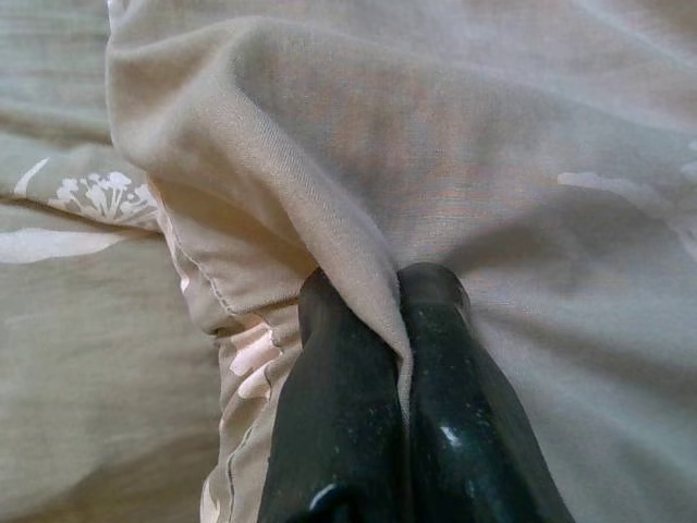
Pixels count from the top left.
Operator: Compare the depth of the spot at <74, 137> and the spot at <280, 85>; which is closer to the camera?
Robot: The spot at <280, 85>.
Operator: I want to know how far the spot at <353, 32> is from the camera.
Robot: 4.2 inches.
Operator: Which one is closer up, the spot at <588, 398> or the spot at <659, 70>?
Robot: The spot at <588, 398>.
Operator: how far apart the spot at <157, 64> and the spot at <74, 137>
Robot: 6.1 inches.
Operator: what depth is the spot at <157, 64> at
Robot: 3.9 inches.
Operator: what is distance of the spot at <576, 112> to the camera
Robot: 4.2 inches.
